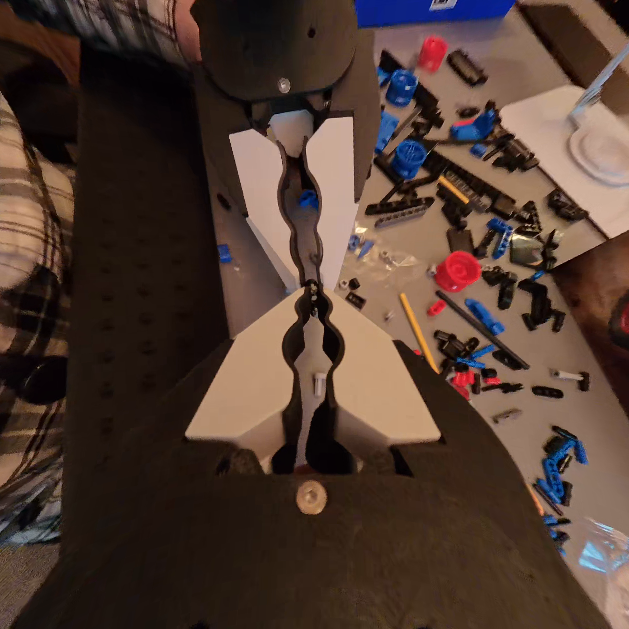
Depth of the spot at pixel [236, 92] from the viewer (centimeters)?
Approx. 13 centimeters.
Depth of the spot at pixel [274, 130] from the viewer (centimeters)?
Approx. 15 centimeters.
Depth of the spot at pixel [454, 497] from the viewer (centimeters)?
Approx. 5 centimeters.
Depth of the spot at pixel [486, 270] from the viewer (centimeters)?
Approx. 24 centimeters.
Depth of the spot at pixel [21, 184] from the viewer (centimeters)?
Approx. 16 centimeters.
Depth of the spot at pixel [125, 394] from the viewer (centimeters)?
Approx. 16 centimeters.
